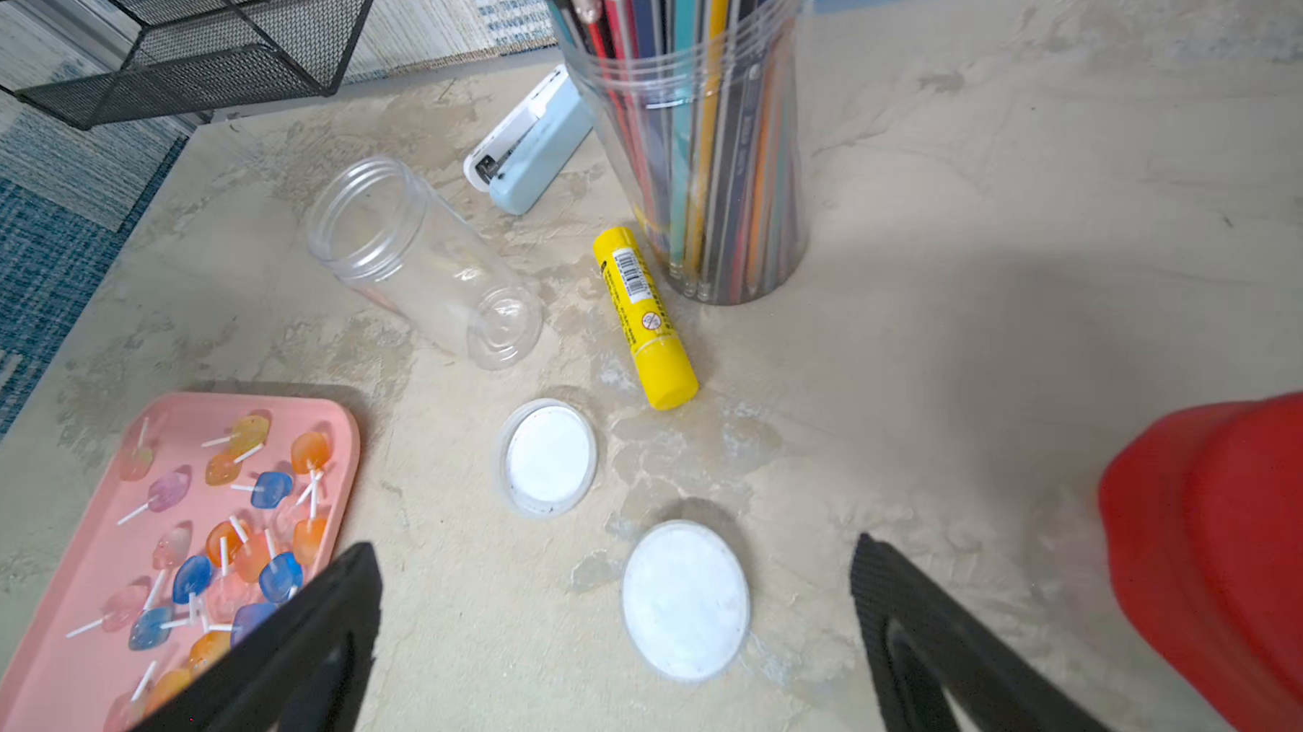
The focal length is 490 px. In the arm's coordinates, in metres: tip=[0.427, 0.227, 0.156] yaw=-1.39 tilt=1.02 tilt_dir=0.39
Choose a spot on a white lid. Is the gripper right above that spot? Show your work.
White lid: at (684, 599)
Where the gripper would land: (719, 591)
Offset right in the picture ≈ -0.015 m
Offset up in the picture ≈ -0.003 m
Picture right, in the arm's axes = (cos(yaw), sin(yaw)) = (cos(-1.39), sin(-1.39)) = (0.180, -0.984)
Picture up, in the arm's axes = (-sin(yaw), cos(yaw)) = (0.984, 0.180)
Move = offset right × picture right + offset up × picture up = -0.015 × (0.180, -0.984) + (-0.003) × (0.984, 0.180) = (-0.006, 0.014) m
Target = tip + move = (0.427, 0.227) + (-0.006, 0.014) = (0.421, 0.241) m
Length of the move = √((-0.006)² + 0.014²) = 0.015 m
Lined up (within 0.02 m)? 0.015 < 0.02, so yes
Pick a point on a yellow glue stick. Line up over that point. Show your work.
Yellow glue stick: at (642, 313)
Where the gripper would land: (719, 591)
Offset right in the picture ≈ -0.026 m
Offset up in the picture ≈ 0.115 m
Picture right, in the arm's axes = (cos(yaw), sin(yaw)) = (cos(-1.39), sin(-1.39)) = (0.180, -0.984)
Picture up, in the arm's axes = (-sin(yaw), cos(yaw)) = (0.984, 0.180)
Move = offset right × picture right + offset up × picture up = -0.026 × (0.180, -0.984) + 0.115 × (0.984, 0.180) = (0.108, 0.046) m
Target = tip + move = (0.427, 0.227) + (0.108, 0.046) = (0.535, 0.273) m
Length of the move = √(0.108² + 0.046²) = 0.117 m
Already lined up (within 0.02 m)? 0.117 ≥ 0.02, so no
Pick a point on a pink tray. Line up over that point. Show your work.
Pink tray: at (63, 622)
Where the gripper would land: (719, 591)
Offset right in the picture ≈ -0.418 m
Offset up in the picture ≈ -0.020 m
Picture right, in the arm's axes = (cos(yaw), sin(yaw)) = (cos(-1.39), sin(-1.39)) = (0.180, -0.984)
Picture up, in the arm's axes = (-sin(yaw), cos(yaw)) = (0.984, 0.180)
Move = offset right × picture right + offset up × picture up = -0.418 × (0.180, -0.984) + (-0.020) × (0.984, 0.180) = (-0.095, 0.408) m
Target = tip + move = (0.427, 0.227) + (-0.095, 0.408) = (0.332, 0.635) m
Length of the move = √((-0.095)² + 0.408²) = 0.419 m
Already lined up (within 0.02 m)? 0.419 ≥ 0.02, so no
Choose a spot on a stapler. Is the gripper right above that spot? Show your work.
Stapler: at (528, 147)
Where the gripper would land: (719, 591)
Offset right in the picture ≈ -0.100 m
Offset up in the picture ≈ 0.239 m
Picture right, in the arm's axes = (cos(yaw), sin(yaw)) = (cos(-1.39), sin(-1.39)) = (0.180, -0.984)
Picture up, in the arm's axes = (-sin(yaw), cos(yaw)) = (0.984, 0.180)
Move = offset right × picture right + offset up × picture up = -0.100 × (0.180, -0.984) + 0.239 × (0.984, 0.180) = (0.217, 0.141) m
Target = tip + move = (0.427, 0.227) + (0.217, 0.141) = (0.644, 0.368) m
Length of the move = √(0.217² + 0.141²) = 0.259 m
Lined up (within 0.02 m)? 0.259 ≥ 0.02, so no
